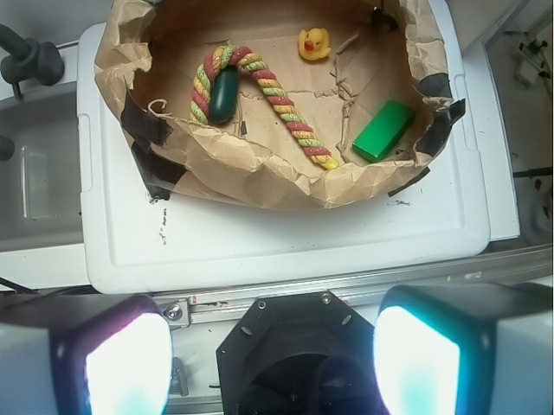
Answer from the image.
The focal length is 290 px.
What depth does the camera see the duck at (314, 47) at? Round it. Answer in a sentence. Along the camera's viewing axis, the duck at (314, 47) is 0.27 m out.
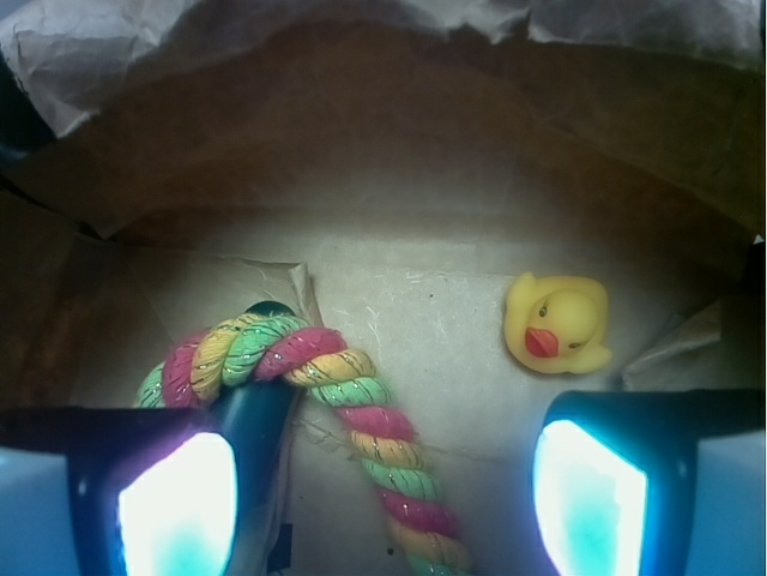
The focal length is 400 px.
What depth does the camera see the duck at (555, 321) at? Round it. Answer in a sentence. Along the camera's viewing axis, the duck at (555, 321) is 0.11 m out.
